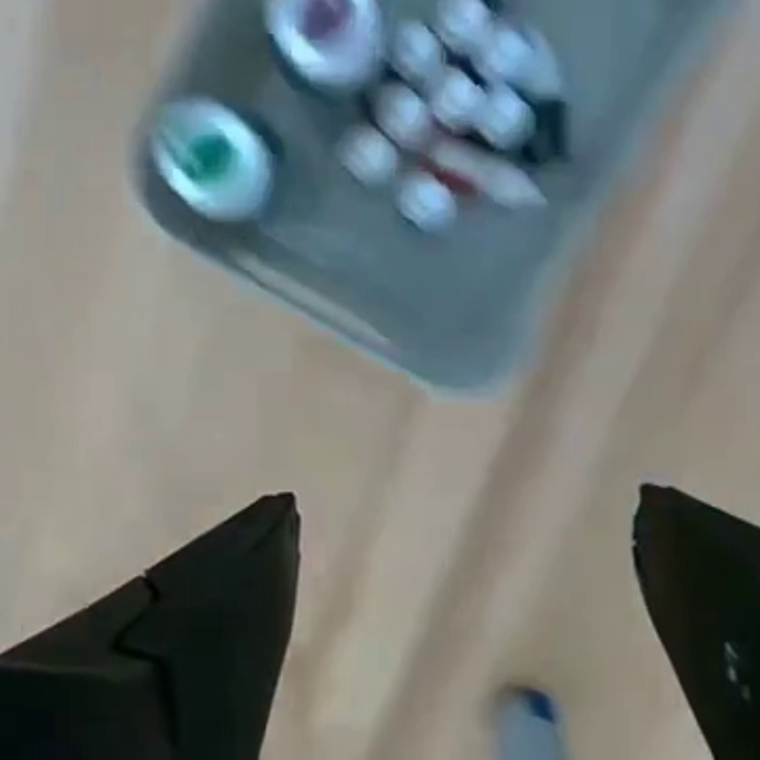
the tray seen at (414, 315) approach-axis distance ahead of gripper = 19 cm
